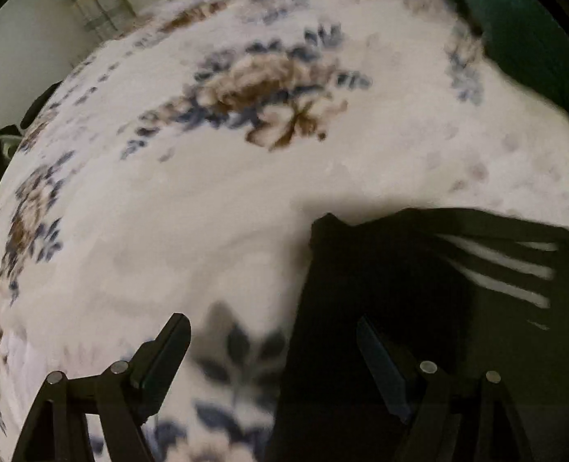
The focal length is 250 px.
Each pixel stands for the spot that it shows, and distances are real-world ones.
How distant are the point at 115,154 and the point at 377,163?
205mm

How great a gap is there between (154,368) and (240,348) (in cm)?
5.2

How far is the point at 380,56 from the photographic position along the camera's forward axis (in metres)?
0.172

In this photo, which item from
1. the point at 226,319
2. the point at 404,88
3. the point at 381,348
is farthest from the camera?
the point at 404,88

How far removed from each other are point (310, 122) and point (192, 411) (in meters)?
0.185

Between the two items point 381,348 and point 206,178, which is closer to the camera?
point 381,348

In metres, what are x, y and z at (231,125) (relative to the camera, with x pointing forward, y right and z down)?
(0.161, -0.037, -0.075)

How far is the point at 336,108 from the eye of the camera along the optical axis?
6.02 inches

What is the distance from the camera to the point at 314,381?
0.369 feet

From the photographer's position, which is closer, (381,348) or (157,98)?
(381,348)

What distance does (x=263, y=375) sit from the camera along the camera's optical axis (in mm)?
104

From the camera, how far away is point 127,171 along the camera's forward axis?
0.528ft

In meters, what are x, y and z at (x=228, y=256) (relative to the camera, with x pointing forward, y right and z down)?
(0.125, -0.029, 0.013)

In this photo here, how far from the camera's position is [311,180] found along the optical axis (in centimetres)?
13.5

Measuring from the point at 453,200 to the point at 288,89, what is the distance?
0.139m

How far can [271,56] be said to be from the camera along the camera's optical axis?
0.187 m

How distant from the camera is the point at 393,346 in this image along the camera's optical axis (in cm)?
8.6

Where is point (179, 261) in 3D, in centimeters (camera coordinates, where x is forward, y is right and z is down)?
(12.7, -5.8, 1.6)

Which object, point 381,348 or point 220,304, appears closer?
point 381,348

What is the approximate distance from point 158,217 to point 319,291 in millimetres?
105

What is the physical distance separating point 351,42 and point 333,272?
21.6 cm

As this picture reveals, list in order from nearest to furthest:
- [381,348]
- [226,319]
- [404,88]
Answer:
[381,348] → [226,319] → [404,88]

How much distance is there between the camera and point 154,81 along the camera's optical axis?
207 millimetres
